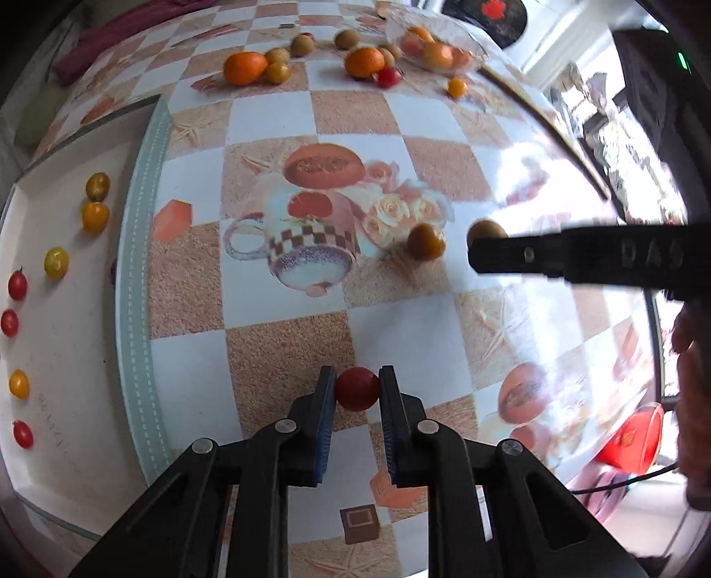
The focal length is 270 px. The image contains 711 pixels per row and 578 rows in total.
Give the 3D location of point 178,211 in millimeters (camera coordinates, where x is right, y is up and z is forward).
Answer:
(-112, 57, 137)

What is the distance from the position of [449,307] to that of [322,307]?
0.245 feet

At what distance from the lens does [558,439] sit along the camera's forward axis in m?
0.150

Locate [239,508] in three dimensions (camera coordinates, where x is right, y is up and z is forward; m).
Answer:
(-0.026, -0.045, 0.043)

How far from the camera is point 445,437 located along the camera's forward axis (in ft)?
0.229

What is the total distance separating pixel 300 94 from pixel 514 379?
271mm

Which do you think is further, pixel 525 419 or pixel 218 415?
pixel 525 419

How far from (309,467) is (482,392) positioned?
0.405ft

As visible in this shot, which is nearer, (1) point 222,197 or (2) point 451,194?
(1) point 222,197

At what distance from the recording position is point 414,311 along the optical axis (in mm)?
153

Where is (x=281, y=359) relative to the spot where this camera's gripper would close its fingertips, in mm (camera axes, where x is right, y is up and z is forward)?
(-38, 6, 3)

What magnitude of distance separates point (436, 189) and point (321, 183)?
0.080 m

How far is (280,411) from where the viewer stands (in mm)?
127

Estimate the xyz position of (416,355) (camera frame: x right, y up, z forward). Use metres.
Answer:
(0.032, -0.028, 0.147)

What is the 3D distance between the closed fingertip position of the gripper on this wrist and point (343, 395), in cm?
1.9

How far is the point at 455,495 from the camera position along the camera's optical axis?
0.048 metres

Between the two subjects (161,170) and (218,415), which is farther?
(161,170)

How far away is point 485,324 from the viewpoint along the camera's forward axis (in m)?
0.160

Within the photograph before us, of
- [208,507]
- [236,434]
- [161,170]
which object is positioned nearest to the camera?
[208,507]

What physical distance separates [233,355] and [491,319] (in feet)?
0.508

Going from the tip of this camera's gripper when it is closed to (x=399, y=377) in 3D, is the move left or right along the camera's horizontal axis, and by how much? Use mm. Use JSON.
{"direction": "right", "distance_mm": 22}

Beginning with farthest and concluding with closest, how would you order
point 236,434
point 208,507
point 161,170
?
point 161,170, point 236,434, point 208,507

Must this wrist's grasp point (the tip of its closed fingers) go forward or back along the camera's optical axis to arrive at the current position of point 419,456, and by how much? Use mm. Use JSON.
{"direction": "back", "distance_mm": 62}

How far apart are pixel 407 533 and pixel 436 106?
1.102 feet

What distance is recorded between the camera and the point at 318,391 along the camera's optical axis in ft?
0.320

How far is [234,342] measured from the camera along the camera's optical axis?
0.130 metres

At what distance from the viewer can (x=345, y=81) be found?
189 millimetres
